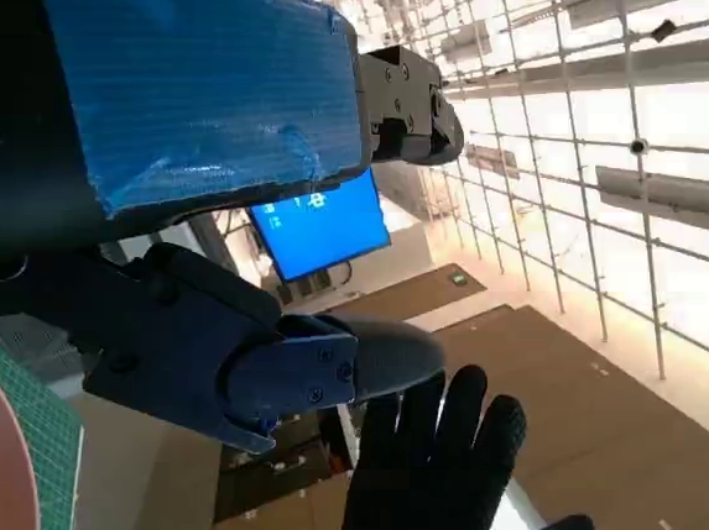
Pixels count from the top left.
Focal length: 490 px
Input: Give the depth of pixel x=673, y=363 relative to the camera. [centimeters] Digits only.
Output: 287.8
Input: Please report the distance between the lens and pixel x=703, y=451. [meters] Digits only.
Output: 2.219
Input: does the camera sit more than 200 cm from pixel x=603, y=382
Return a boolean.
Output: true
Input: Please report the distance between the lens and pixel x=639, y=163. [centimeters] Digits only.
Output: 273.7
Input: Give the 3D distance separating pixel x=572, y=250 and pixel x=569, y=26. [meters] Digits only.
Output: 1.632
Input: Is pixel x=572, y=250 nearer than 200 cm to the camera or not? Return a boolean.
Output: false
